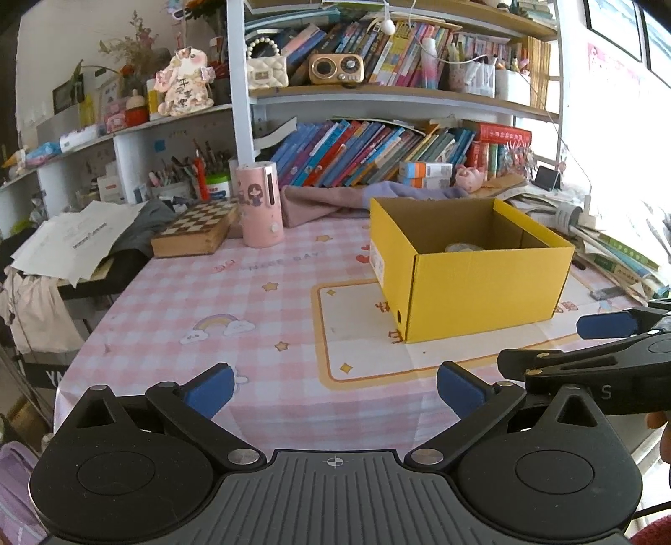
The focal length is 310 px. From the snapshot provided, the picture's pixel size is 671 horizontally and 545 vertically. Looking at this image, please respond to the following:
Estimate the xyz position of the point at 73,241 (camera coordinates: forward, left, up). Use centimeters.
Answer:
(59.8, 69.2, 12.6)

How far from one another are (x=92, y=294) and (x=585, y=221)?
3.759 ft

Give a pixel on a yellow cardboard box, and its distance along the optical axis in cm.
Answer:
[482, 285], 33.7 cm

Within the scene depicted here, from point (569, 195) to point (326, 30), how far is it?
0.82m

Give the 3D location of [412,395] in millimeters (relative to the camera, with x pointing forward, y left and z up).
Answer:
(306, -77, -109)

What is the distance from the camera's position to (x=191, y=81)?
0.59m

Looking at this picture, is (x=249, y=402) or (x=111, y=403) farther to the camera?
(x=249, y=402)

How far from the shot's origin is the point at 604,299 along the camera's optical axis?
0.42 m

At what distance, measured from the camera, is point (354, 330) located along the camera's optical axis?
39.8 centimetres

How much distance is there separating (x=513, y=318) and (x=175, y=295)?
520mm

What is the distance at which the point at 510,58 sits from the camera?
641 millimetres

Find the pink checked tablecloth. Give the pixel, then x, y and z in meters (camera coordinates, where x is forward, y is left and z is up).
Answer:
(235, 302), at (0.459, 0.154, -0.019)

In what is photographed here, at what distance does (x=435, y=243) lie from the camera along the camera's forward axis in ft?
1.78

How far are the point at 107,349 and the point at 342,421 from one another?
0.35m

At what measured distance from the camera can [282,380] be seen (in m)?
0.33

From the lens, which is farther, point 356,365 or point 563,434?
point 356,365

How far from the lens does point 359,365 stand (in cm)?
34.6

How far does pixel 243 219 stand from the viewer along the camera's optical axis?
601mm

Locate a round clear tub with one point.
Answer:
[464,248]

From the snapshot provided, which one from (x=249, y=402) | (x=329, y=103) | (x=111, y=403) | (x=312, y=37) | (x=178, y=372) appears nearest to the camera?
(x=111, y=403)
